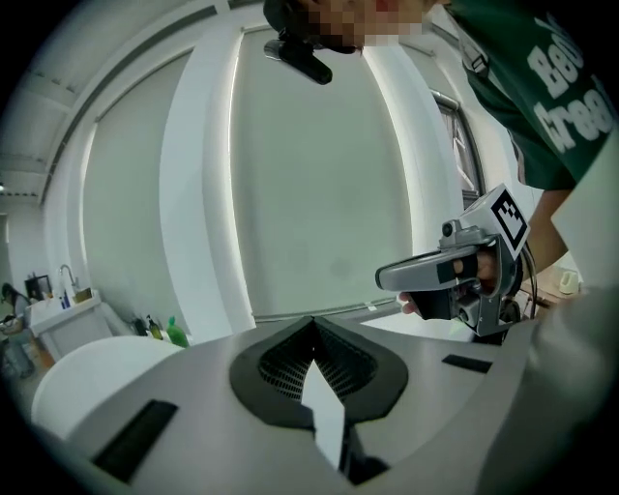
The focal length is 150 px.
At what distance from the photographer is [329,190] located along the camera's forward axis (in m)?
0.540

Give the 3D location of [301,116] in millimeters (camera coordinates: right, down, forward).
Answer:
(-41, -556, 492)

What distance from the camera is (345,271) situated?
0.582 m

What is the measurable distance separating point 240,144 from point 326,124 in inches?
14.49

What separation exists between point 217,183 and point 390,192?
0.684 meters

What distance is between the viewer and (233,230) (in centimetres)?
54.3

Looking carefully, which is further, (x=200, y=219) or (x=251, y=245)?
(x=251, y=245)

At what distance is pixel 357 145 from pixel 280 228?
0.469 meters

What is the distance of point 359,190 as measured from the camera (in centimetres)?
54.5

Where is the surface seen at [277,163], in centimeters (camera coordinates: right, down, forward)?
(-13.3, -33.0, 51.8)

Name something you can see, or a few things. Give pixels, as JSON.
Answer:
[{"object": "green bottle", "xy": [176, 333]}]

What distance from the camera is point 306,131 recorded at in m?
0.504

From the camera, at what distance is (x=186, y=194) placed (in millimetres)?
355

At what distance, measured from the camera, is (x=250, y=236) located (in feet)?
1.804

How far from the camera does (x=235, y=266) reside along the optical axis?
54.7cm

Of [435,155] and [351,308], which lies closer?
[435,155]

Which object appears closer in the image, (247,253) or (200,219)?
(200,219)

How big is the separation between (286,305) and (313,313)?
0.400ft
